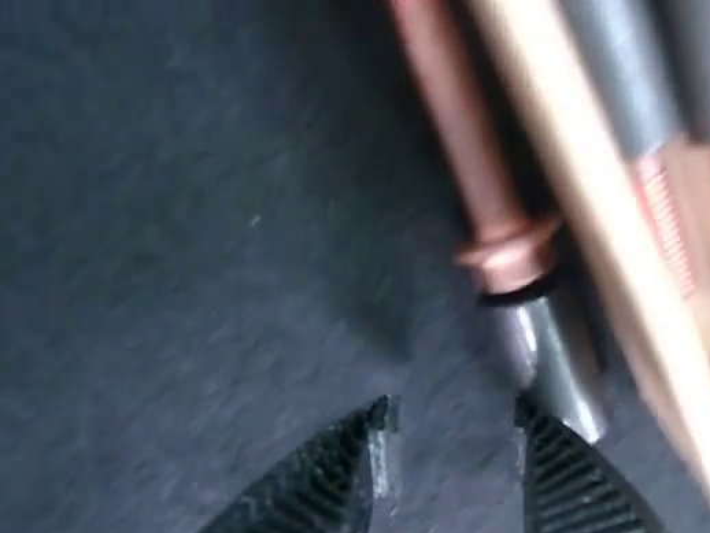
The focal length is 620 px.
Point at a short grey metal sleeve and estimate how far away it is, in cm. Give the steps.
Position in the image: (617, 30)
Opposite edges: (594, 81), (663, 54)
Size in pixels = sqrt((663 - 594)^2 + (81 - 54)^2) = 74 px
True size ≈ 1.2 cm
Distance = focal length * true size / size in pixels = 620 * 1.2 / 74 = 10.1 cm
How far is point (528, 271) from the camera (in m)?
0.125
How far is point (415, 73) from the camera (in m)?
0.116
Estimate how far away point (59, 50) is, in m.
0.112
